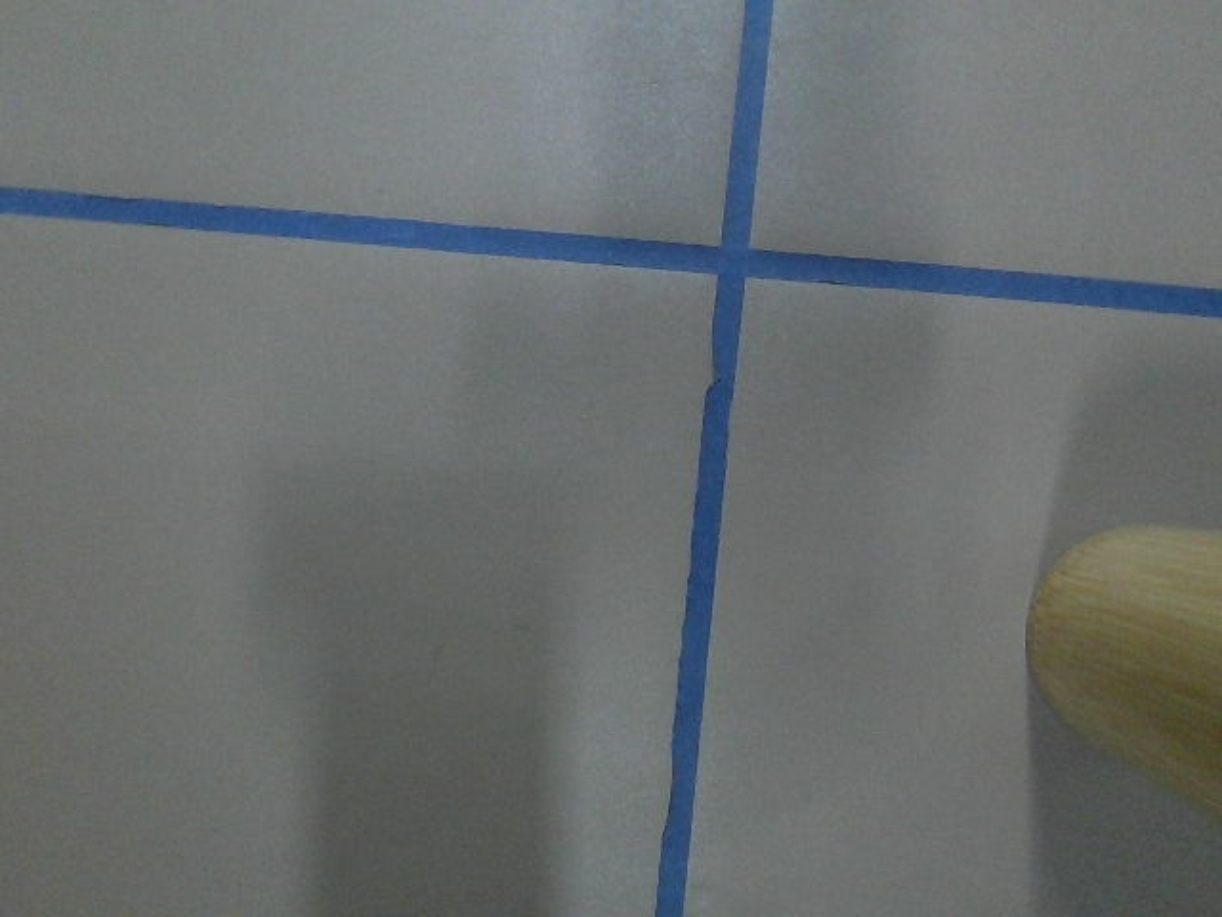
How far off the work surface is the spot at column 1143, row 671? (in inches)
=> 2.6
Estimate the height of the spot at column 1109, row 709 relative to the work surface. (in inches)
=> 2.0
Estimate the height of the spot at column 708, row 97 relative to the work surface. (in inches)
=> 0.0
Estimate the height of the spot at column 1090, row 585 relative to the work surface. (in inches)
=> 1.0
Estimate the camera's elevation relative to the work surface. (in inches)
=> 12.6
